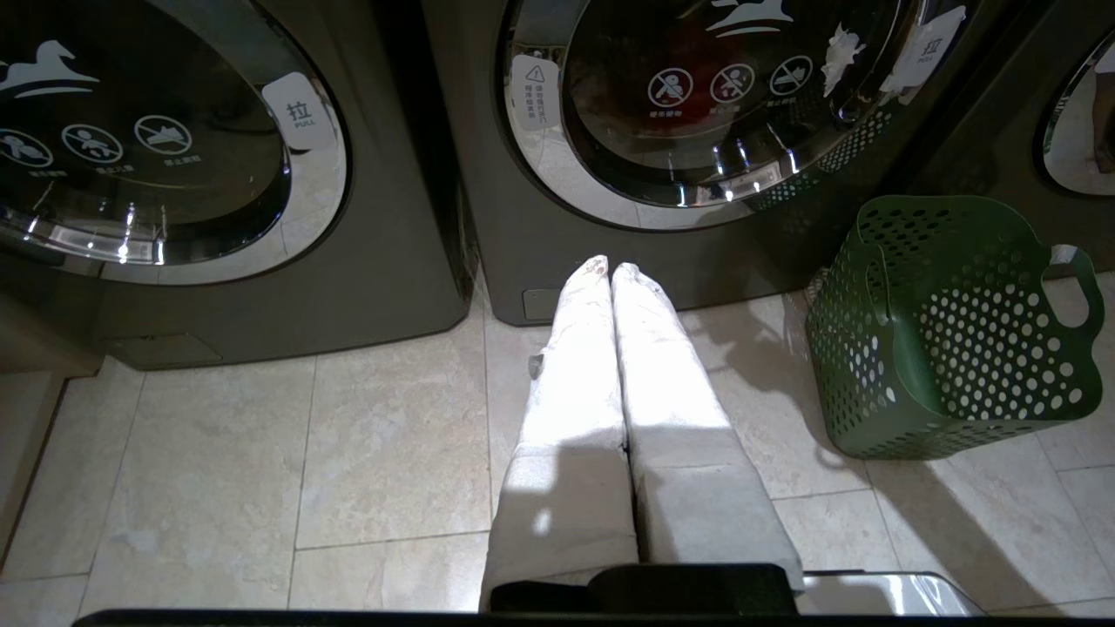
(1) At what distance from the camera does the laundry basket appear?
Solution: 39.1 inches.
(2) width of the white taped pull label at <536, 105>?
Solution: 2.1 inches.
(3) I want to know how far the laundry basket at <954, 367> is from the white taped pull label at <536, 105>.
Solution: 34.0 inches.
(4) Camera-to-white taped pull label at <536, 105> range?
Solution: 26.3 inches.
